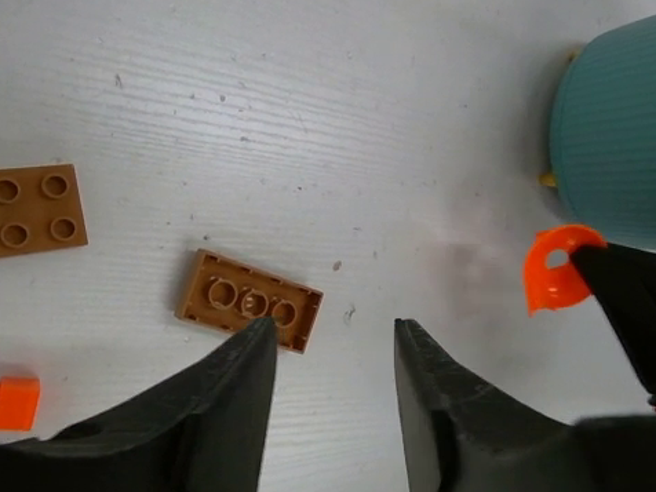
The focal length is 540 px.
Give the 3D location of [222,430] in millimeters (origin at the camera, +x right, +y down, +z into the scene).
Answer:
(-19, 33, 97)

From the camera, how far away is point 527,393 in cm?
36.5

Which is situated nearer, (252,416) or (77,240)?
(252,416)

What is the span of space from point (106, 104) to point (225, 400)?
167 millimetres

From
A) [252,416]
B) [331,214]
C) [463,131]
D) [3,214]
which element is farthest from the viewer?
[463,131]

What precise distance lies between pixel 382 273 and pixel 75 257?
0.153 m

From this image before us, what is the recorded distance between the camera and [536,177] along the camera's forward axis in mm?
357

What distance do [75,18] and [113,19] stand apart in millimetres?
14

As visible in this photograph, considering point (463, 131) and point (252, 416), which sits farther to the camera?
point (463, 131)

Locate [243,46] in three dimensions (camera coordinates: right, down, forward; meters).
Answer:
(-0.038, -0.091, 0.251)

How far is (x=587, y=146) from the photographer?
31.3 centimetres

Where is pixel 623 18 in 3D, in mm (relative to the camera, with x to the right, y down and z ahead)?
(220, -169, 395)

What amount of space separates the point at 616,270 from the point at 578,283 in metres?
0.023

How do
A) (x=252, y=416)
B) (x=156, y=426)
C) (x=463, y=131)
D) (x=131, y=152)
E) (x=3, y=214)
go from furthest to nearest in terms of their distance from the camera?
(x=463, y=131), (x=131, y=152), (x=3, y=214), (x=252, y=416), (x=156, y=426)

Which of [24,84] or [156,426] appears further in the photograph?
[24,84]

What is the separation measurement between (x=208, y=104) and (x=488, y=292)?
0.670 feet

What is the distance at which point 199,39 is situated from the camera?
240mm

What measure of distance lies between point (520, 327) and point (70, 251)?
27.5 cm

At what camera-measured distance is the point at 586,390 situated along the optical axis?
1.311 ft

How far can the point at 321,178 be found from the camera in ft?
0.900

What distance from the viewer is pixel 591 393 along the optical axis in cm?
40.3

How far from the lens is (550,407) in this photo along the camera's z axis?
378 millimetres

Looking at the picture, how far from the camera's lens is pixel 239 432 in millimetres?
111
